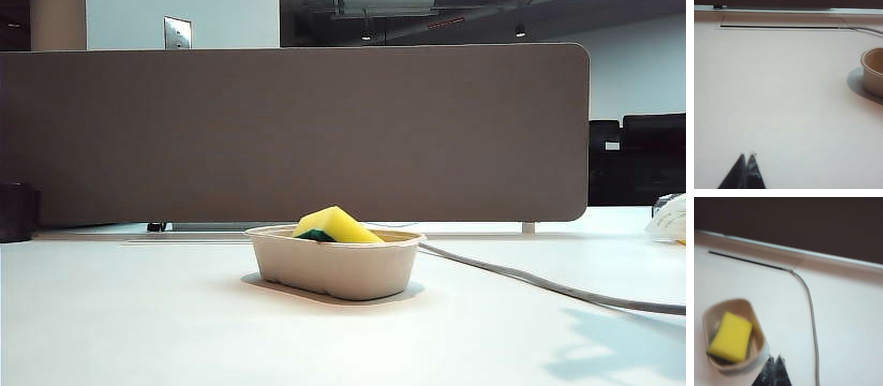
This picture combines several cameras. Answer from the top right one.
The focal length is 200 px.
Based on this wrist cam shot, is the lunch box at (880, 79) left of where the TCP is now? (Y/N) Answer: N
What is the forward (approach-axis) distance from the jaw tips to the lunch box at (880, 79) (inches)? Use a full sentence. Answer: The gripper's remaining advance to be level with the lunch box at (880, 79) is 8 in.
